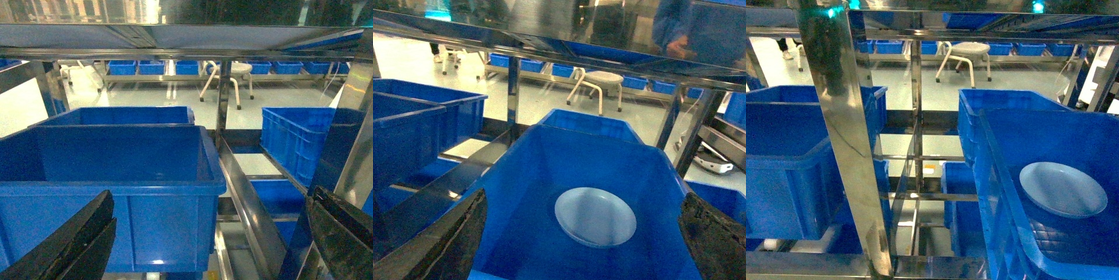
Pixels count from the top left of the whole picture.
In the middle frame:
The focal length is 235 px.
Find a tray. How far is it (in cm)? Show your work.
Pixel: (596, 217)
Opposite edges: (554, 207), (636, 228)
Apparent span = sqrt((636 - 554)^2 + (228 - 207)^2) = 85 px
True span: about 18.6 cm
Distance = focal length * true span / apparent span = 235 * 18.6 / 85 = 51.4 cm
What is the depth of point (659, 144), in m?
1.012
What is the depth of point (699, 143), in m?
0.932
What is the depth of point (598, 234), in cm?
50.0
